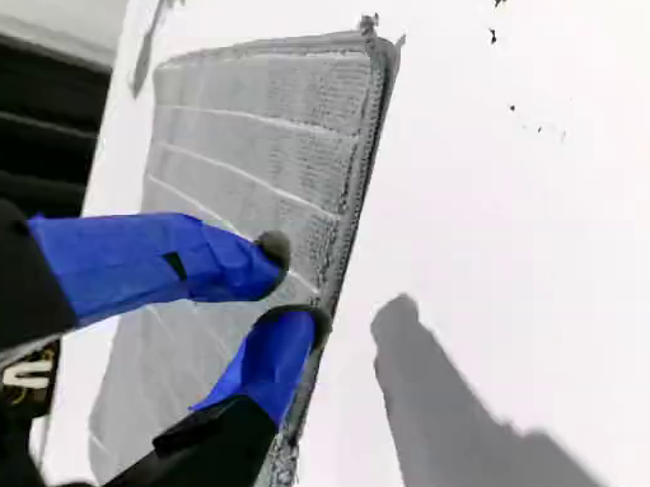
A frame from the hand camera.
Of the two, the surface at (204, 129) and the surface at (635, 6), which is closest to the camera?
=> Going with the surface at (635, 6).
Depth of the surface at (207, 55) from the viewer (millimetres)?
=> Looks like 335 millimetres.
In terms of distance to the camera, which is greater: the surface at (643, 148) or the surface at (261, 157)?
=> The surface at (261, 157), it's more distant.
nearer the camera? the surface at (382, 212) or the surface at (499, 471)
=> The surface at (499, 471) is in front.
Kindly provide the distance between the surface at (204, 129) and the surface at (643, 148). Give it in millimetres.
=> That's roughly 255 millimetres.
